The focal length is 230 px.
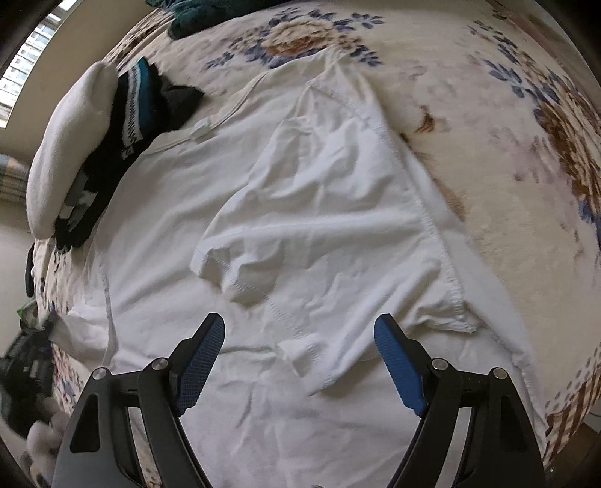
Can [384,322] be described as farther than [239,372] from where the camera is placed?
No

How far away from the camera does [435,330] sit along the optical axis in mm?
138

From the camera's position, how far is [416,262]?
0.138 m

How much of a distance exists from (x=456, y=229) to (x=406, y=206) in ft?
0.137

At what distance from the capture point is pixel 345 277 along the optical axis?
157 millimetres

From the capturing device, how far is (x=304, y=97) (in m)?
0.180

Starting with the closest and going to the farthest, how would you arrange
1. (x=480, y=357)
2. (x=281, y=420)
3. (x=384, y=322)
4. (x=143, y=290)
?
(x=384, y=322)
(x=480, y=357)
(x=281, y=420)
(x=143, y=290)

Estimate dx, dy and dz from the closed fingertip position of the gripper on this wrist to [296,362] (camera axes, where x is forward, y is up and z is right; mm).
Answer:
(23, -41, -3)

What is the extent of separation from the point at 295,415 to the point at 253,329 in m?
0.084

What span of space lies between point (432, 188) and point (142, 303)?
29.8 centimetres

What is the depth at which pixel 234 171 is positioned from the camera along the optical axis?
0.203m

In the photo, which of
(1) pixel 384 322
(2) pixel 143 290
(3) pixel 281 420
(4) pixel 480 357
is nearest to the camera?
(1) pixel 384 322

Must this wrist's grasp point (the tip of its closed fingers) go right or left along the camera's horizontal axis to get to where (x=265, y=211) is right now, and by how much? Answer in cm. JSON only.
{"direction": "left", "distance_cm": 2.7}

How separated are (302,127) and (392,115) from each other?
84mm

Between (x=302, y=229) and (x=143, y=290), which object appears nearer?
(x=302, y=229)

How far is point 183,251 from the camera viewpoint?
20.9 centimetres

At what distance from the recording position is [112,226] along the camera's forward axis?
24.7 centimetres

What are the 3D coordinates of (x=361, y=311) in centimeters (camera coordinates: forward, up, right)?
(15.0, -3.8, 4.3)

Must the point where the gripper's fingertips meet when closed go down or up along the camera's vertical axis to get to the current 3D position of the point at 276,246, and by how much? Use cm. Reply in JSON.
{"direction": "up", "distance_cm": 4.3}

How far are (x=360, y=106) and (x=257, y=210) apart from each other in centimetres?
12.0

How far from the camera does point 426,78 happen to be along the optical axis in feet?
0.523

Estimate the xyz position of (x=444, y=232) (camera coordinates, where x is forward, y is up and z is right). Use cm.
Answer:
(13.3, 1.6, 9.9)

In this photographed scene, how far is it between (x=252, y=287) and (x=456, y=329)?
15.9 cm

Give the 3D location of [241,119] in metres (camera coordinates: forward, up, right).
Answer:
(0.208, 0.145, -0.061)

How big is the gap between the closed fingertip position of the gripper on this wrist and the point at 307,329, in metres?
0.038

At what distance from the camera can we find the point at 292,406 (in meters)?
0.160

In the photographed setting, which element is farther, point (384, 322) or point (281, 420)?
point (281, 420)
